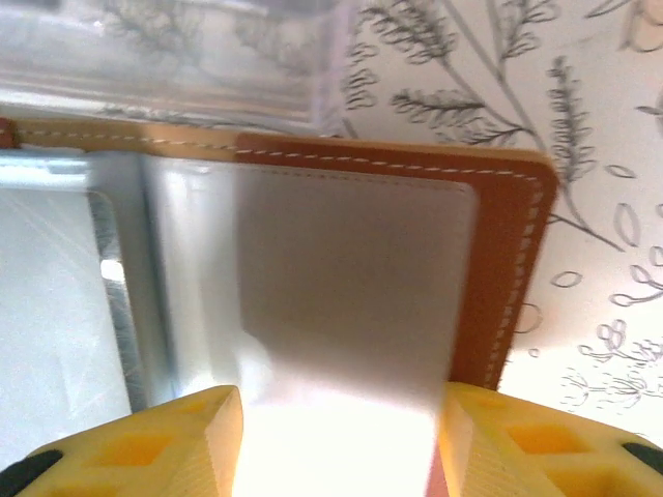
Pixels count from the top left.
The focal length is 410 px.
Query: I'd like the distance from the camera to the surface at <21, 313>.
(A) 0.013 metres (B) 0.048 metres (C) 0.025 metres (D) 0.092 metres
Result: (D) 0.092 metres
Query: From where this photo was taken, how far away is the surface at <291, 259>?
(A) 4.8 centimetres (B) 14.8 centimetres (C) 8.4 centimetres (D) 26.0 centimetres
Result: (C) 8.4 centimetres
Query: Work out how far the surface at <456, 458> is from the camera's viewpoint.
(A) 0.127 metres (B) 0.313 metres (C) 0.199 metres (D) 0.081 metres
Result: (D) 0.081 metres
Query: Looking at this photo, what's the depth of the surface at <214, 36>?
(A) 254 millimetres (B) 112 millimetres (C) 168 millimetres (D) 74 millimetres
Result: (D) 74 millimetres
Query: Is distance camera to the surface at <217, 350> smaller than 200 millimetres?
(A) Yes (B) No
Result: (A) Yes
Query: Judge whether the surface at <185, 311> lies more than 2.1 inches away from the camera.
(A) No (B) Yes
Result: (B) Yes
